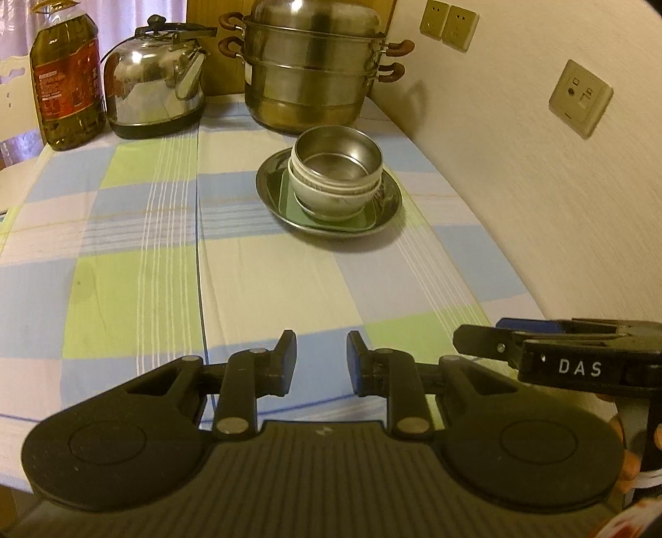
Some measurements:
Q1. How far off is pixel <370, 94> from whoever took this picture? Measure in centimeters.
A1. Pixel <370, 94> sits about 79.4 cm away.

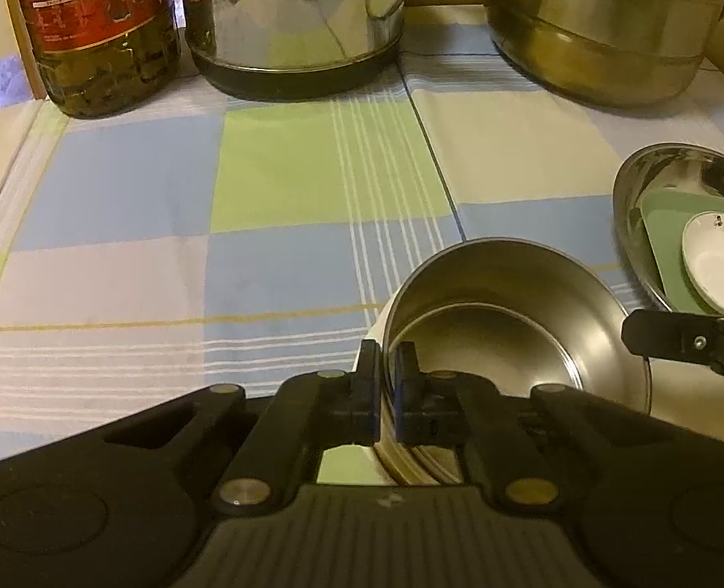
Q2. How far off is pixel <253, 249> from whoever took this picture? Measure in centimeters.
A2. Pixel <253, 249> sits about 32.9 cm away.

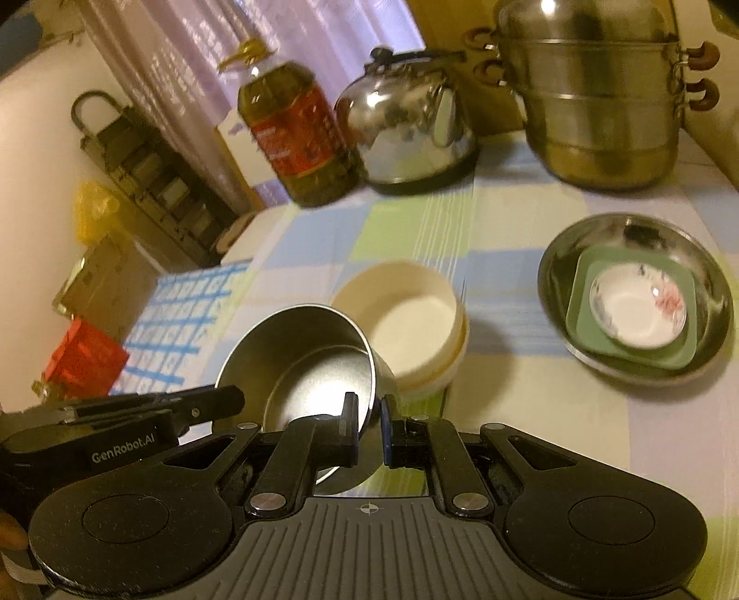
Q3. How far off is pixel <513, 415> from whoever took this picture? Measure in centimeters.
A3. Pixel <513, 415> sits about 27.0 cm away.

